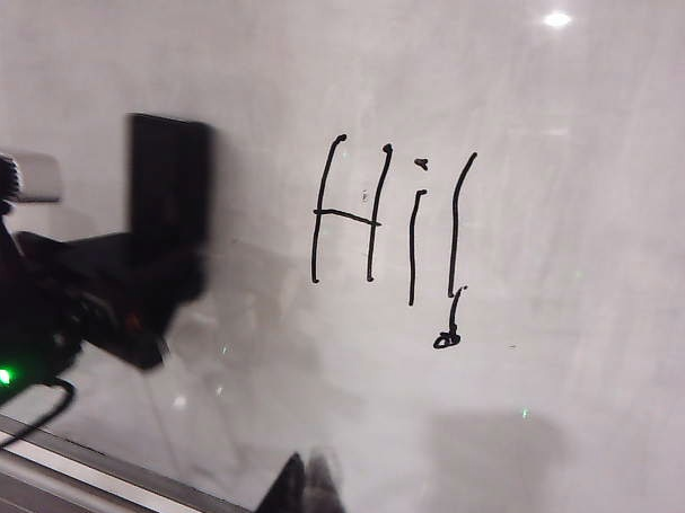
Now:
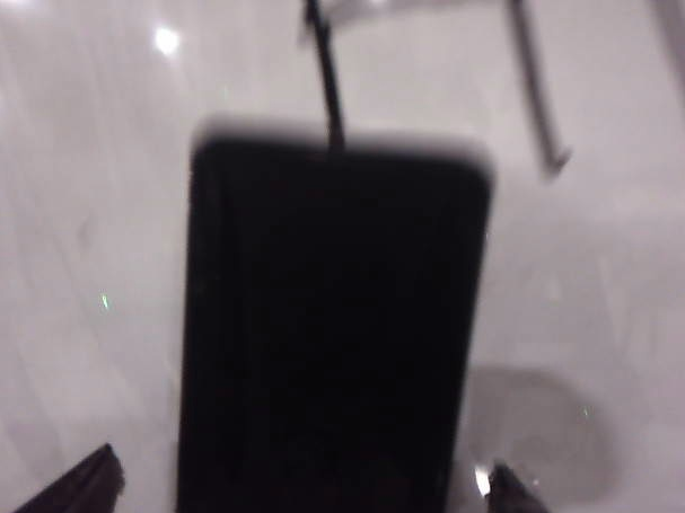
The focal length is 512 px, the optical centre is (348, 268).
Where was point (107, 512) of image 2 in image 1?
on the gripper
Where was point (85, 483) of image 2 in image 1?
on the gripper
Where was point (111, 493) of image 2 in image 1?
on the gripper
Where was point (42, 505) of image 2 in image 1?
on the gripper
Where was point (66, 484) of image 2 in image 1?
on the gripper
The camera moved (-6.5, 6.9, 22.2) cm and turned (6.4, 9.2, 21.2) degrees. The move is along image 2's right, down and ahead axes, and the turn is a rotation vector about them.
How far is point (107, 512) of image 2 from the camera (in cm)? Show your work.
Same point in image 1: it moves with the camera, so can't triangulate
Depth by eye: about 9.1 cm
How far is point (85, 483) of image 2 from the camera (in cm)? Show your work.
Same point in image 1: it moves with the camera, so can't triangulate
Depth by eye: about 8.3 cm
